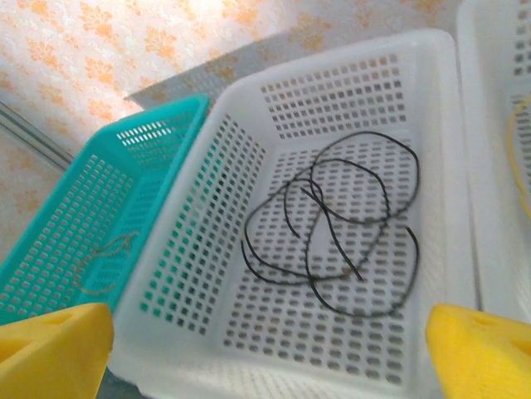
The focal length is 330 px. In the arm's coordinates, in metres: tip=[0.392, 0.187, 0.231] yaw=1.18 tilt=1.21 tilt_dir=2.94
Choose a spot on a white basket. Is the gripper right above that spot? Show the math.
White basket: pixel (205, 332)
Going straight down, the gripper lands: below the image
Gap right in the image ≈ -0.168 m
Gap up in the image ≈ 0.076 m
Image right, in the arm's axes = (cos(yaw), sin(yaw)) = (cos(1.18), sin(1.18)) = (0.381, 0.925)
Image up, in the arm's axes = (-sin(yaw), cos(yaw)) = (-0.925, 0.381)
Move = gap right · image right + gap up · image up = -0.168 · (0.381, 0.925) + 0.076 · (-0.925, 0.381) = (-0.134, -0.126) m
Goal = tip + move = (0.392, 0.187) + (-0.134, -0.126) = (0.258, 0.061) m
Length of the move = √((-0.134)² + (-0.126)²) = 0.184 m
Lined up (within 0.02 m)? 0.184 ≥ 0.02, so no
